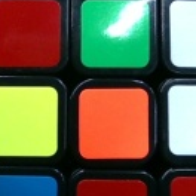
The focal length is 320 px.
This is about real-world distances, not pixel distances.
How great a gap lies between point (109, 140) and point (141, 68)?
1.9cm

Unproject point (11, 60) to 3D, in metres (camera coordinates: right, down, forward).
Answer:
(-0.022, -0.010, 0.079)

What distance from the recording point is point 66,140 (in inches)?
3.14

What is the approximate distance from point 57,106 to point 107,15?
0.084ft

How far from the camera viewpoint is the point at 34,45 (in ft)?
0.259

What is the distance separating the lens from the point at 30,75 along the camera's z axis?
3.15 inches

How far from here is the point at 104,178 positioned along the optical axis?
80 millimetres

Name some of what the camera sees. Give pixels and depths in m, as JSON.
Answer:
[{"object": "multicoloured plastic puzzle cube", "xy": [113, 120], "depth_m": 0.080}]

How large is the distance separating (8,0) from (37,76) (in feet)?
0.067

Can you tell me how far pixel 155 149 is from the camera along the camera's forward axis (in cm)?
8.1

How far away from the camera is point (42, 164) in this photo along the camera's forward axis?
8.0 centimetres

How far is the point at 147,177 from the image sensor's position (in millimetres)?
80

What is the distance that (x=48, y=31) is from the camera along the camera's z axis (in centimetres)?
7.9

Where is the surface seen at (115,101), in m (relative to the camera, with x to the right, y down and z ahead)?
(0.004, 0.001, 0.080)
